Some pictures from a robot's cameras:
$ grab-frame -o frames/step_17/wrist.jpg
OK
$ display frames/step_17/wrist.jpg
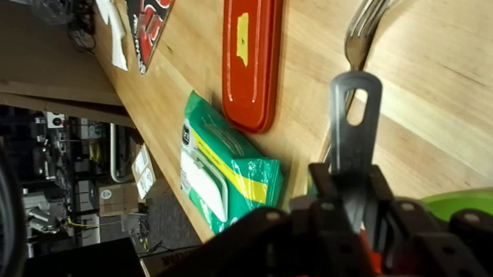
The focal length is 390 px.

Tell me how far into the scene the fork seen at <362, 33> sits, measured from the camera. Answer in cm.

31.9 cm.

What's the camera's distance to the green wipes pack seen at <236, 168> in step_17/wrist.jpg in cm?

43.4 cm.

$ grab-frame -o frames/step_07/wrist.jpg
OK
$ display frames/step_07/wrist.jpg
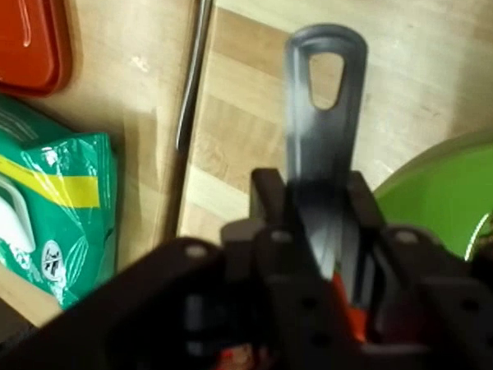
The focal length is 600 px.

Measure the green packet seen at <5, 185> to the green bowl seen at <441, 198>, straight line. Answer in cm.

29.4 cm.

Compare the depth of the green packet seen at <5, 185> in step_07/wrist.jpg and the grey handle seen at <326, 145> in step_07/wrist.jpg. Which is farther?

The green packet.

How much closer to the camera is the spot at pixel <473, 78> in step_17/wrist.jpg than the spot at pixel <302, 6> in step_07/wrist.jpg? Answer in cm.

4.8 cm.

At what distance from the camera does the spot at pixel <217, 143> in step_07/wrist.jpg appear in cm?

36.0 cm.

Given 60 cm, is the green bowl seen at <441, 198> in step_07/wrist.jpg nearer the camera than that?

Yes.

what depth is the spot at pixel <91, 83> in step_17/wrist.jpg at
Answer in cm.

108.7 cm.

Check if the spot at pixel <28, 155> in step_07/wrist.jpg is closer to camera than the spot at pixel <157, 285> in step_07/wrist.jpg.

No.

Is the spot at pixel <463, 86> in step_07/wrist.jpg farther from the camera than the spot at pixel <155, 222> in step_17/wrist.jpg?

No.

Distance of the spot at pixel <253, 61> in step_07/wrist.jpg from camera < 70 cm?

Yes.

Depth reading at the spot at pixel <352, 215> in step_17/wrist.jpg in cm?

16.2 cm.

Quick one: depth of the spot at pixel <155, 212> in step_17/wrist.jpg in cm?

354.9 cm.

